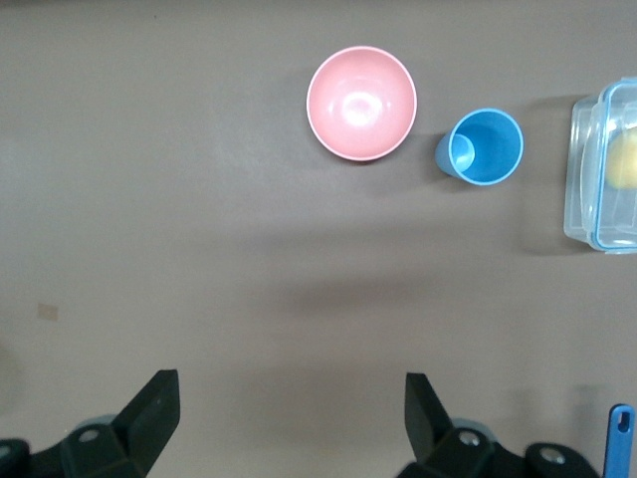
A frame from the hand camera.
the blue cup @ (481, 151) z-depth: 0.507 m
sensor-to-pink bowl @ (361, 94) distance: 0.504 m
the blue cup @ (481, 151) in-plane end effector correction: right by 0.226 m, up by 0.136 m
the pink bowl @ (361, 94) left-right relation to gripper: right
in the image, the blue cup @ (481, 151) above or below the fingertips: above
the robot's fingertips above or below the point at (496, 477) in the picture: above
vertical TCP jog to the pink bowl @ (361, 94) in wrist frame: up by 0.211 m
